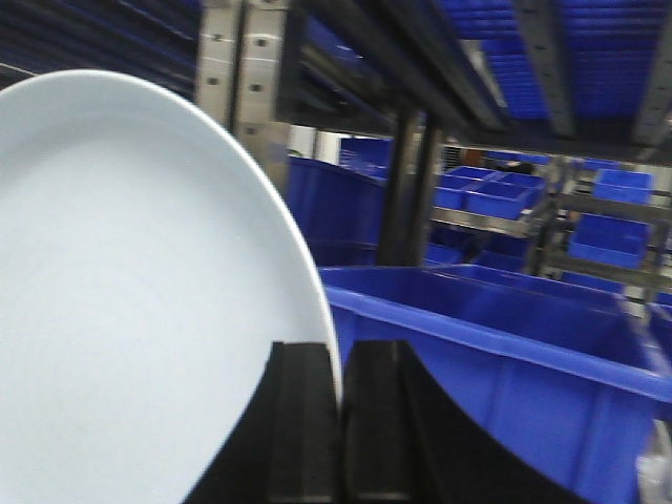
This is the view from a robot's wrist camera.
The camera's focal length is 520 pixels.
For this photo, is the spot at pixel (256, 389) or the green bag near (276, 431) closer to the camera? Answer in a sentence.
I can't see the green bag here.
Which is more close to camera, the spot at pixel (348, 392) or the spot at pixel (271, 205)? Answer in a sentence.
The spot at pixel (348, 392) sits closer.
Give a pixel on a blue bin, and its distance along the optical axis in centimeters.
(504, 357), 40.4 centimetres
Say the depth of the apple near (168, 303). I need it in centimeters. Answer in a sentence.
I can't spot any apple.
distance camera the spot at pixel (42, 141)
I need it in centimeters. Tell me briefly.
About 18.3 centimetres.
